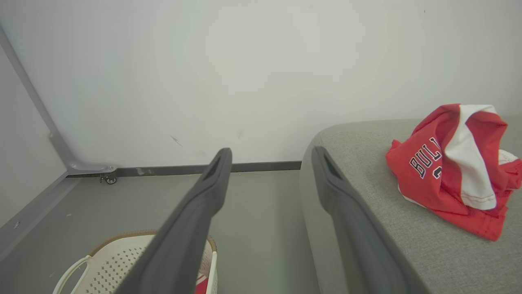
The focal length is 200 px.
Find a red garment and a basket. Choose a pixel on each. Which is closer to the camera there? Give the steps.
Red garment: pixel (459, 176), depth ~ 22.1 cm
Basket: pixel (111, 260), depth ~ 48.4 cm
Compare the depths: 22.1 < 48.4
Closer: red garment
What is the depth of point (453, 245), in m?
0.217
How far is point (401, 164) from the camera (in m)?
0.266
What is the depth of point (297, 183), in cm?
83.1
